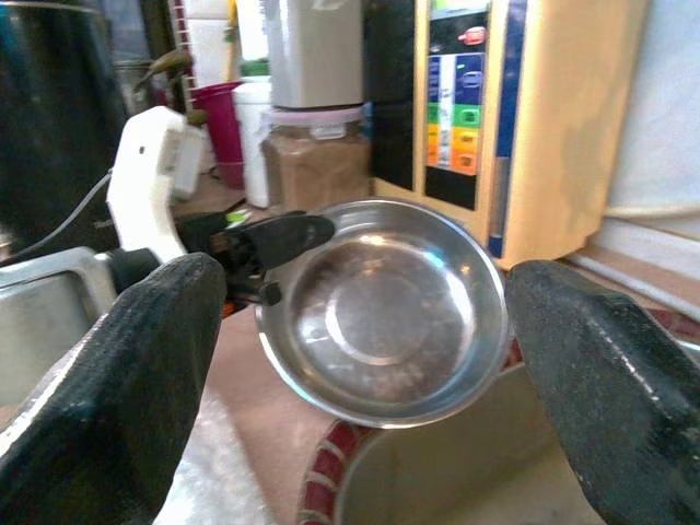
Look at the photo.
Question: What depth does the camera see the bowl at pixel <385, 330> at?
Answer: about 29.1 cm

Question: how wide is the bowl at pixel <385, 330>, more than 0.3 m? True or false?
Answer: false

